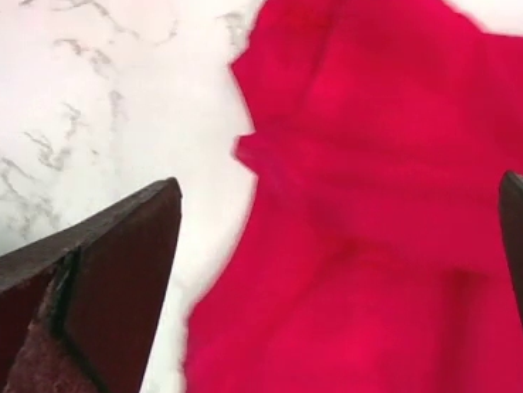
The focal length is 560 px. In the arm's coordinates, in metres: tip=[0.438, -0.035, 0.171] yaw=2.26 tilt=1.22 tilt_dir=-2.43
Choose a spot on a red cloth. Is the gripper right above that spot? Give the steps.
Red cloth: at (356, 332)
Spot straight below the gripper: (355, 254)
Error right in the image ≈ 0.000 m
Error up in the image ≈ -0.040 m
Image right, in the arm's axes = (cos(yaw), sin(yaw)) = (cos(2.26), sin(2.26)) = (-0.636, 0.772)
Image up, in the arm's axes = (-sin(yaw), cos(yaw)) = (-0.772, -0.636)
Move = error right * image right + error up * image up = 0.000 * (-0.636, 0.772) + (-0.040) * (-0.772, -0.636) = (0.031, 0.025) m
Goal = tip + move = (0.438, -0.035) + (0.031, 0.025) = (0.469, -0.010) m
Length of the move = sqrt(0.031^2 + 0.025^2) = 0.040 m
Lined up (within 0.02 m)? 0.040 >= 0.02, so no
